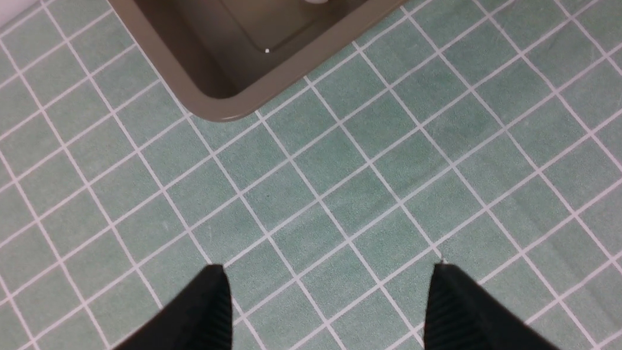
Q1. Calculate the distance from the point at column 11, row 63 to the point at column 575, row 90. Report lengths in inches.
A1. 18.0 in.

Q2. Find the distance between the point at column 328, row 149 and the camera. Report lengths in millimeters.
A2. 411 mm.

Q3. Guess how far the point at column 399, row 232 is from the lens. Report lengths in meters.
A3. 0.394 m.

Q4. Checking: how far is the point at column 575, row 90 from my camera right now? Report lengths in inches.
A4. 15.7 in.

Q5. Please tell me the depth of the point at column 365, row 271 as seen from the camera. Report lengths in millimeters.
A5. 391 mm.

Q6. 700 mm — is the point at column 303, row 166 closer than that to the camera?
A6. Yes.

